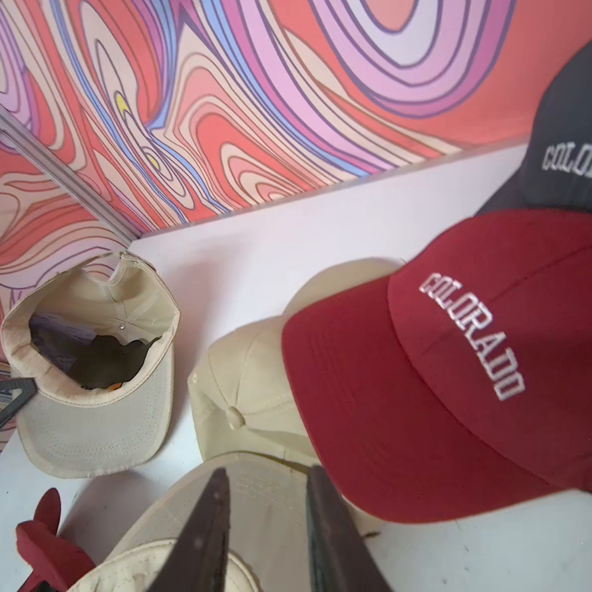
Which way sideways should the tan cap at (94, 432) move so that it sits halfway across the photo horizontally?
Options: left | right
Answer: right
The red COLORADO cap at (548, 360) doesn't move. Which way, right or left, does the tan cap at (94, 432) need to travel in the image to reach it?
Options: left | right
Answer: right
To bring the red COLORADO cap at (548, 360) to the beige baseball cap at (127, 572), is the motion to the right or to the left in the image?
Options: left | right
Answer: left
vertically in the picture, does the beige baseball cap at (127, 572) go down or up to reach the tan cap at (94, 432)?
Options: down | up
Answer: up
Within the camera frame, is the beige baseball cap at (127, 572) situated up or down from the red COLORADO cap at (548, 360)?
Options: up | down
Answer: down
